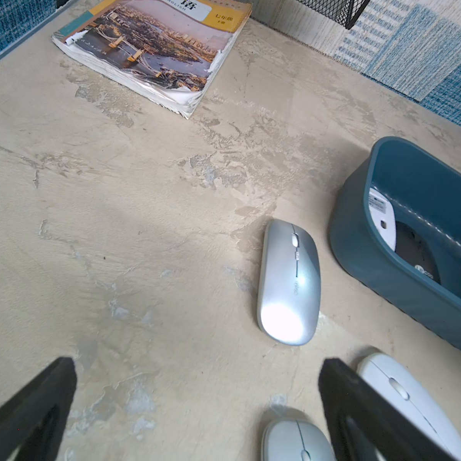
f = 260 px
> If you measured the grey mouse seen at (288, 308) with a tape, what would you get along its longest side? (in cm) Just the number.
10.3
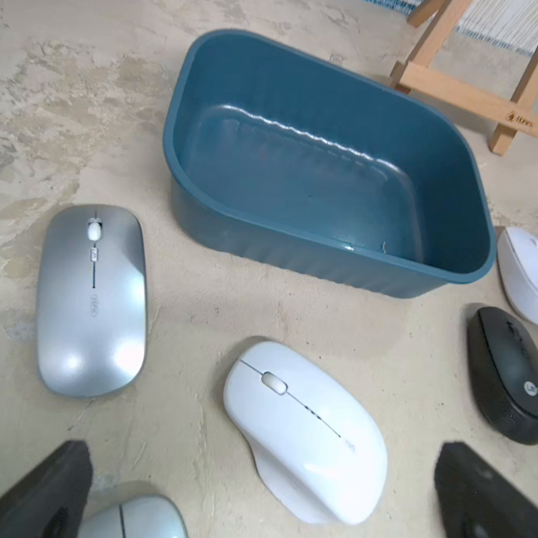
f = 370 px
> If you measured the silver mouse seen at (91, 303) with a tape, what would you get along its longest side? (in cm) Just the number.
10.6
